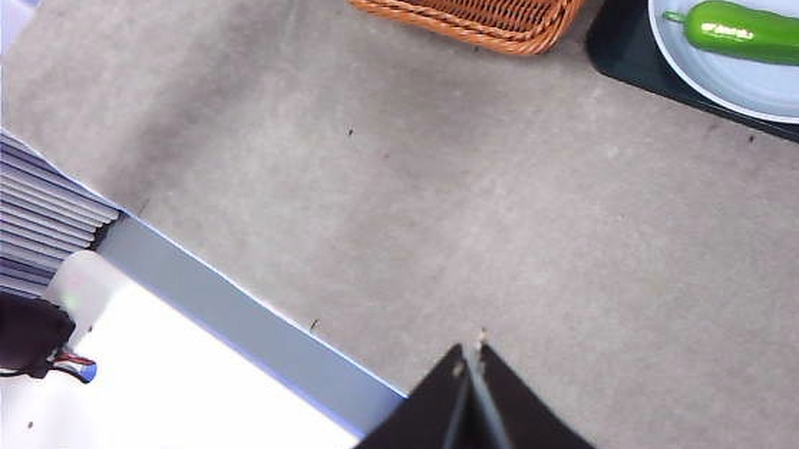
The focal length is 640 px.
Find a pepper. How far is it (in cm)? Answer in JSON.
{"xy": [719, 26], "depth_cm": 40.3}
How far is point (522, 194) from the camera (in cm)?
45.3
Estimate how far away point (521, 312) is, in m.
0.429
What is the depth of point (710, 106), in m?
0.417
